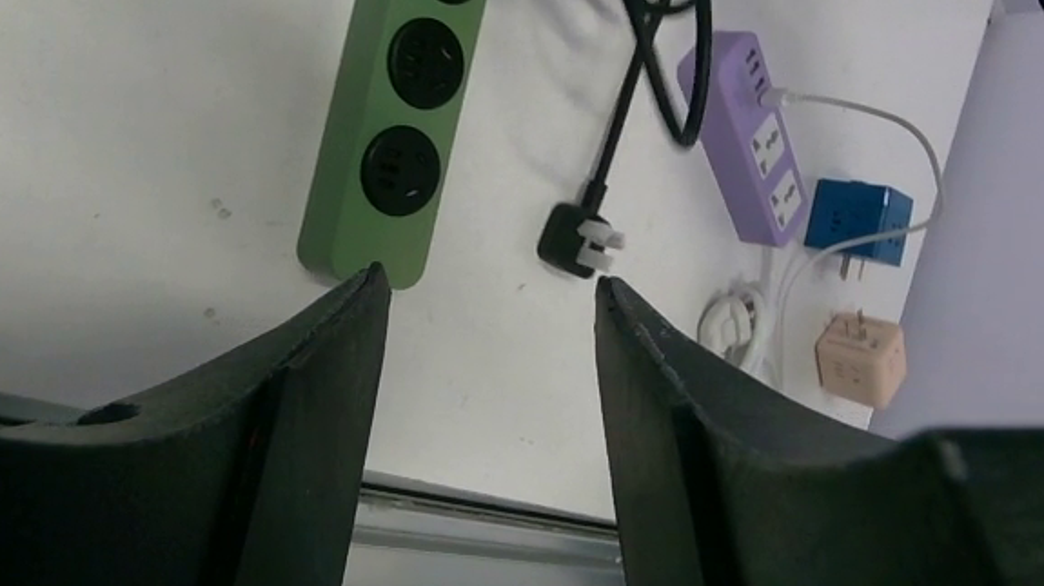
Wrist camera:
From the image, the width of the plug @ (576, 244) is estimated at 40 mm.
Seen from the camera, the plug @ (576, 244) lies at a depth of 391 mm.
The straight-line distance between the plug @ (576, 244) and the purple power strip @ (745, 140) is 144 mm.
